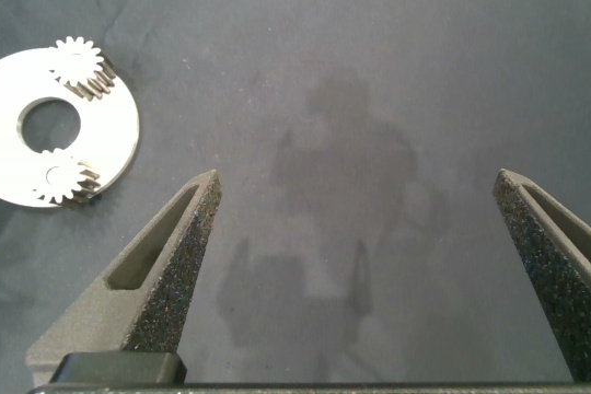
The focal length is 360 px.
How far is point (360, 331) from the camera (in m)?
0.316
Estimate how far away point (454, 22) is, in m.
0.374
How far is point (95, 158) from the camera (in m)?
0.299
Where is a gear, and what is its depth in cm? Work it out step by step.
Position in the image: (82, 71)
Endpoints: (67, 88), (96, 47)
Apparent size = sqrt((96 - 67)**2 + (88 - 47)**2) = 50 px
True size ~ 4.1 cm
Depth = focal length * true size / apparent size = 360 * 4.1 / 50 = 29.5 cm
